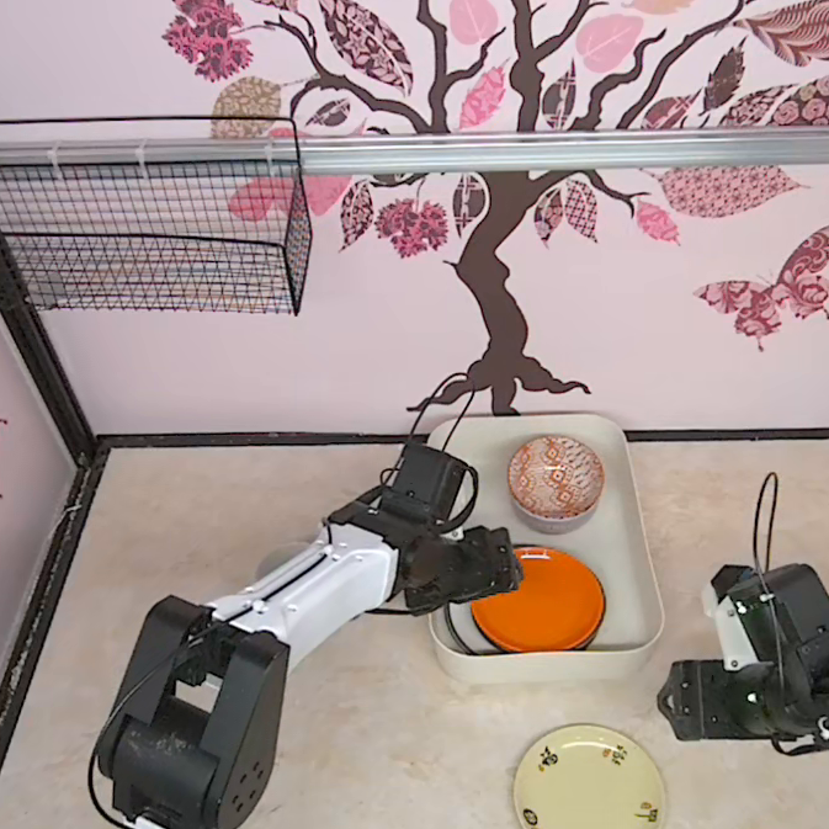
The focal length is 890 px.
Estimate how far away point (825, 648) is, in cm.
64.0
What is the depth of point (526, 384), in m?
1.223
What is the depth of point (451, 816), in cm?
90.7
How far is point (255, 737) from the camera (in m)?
0.544
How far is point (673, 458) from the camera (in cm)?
121.5
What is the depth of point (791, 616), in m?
0.637
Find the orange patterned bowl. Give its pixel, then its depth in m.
(556, 483), 1.128 m
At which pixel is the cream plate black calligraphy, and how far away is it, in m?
(588, 793), 0.904 m
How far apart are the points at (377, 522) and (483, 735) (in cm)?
33.4
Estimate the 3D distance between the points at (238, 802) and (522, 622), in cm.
48.4
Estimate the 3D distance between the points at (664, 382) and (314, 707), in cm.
64.0
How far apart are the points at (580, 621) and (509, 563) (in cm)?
15.0
